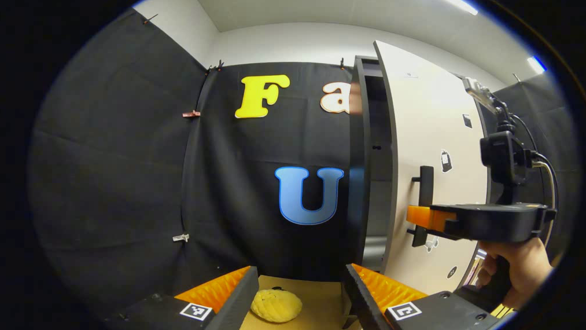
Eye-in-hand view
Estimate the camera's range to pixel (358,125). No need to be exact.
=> The range from the camera to pixel (358,125) is 47 cm.
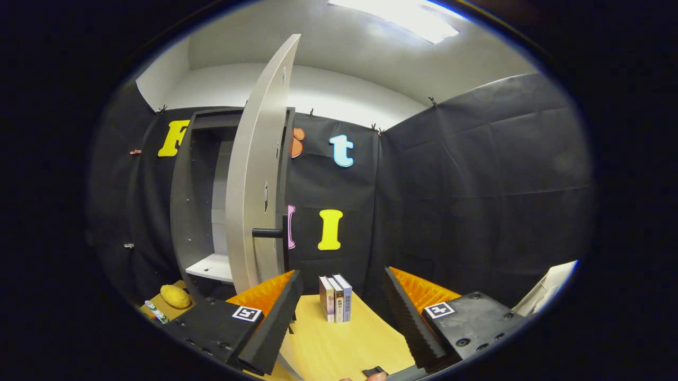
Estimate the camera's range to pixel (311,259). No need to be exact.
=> The range from the camera to pixel (311,259) is 104 cm.
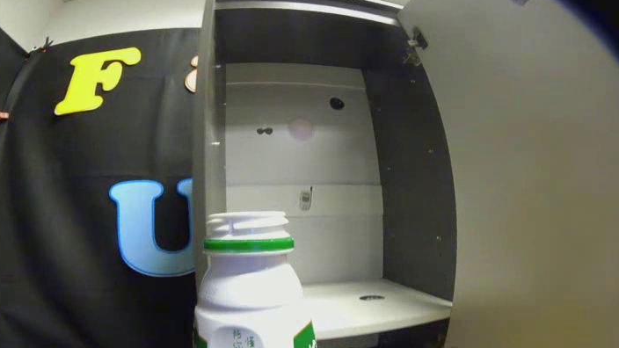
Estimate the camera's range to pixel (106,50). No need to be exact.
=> The range from the camera to pixel (106,50) is 79 cm.
